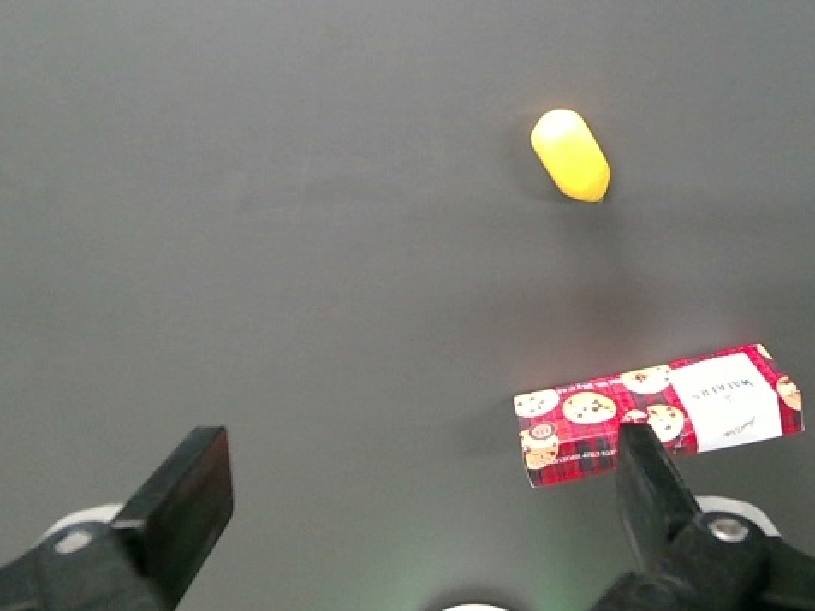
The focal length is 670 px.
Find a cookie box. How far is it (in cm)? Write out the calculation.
Location: (730, 397)
Edges: (521, 441), (794, 384)
Size in the image = sqrt((794 - 521)^2 + (441 - 384)^2) = 279 px
True size: about 25.2 cm
Depth = focal length * true size / size in the image = 670 * 25.2 / 279 = 60.5 cm
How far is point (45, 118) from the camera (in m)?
0.57
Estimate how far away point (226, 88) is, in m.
0.56
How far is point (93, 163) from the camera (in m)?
0.58
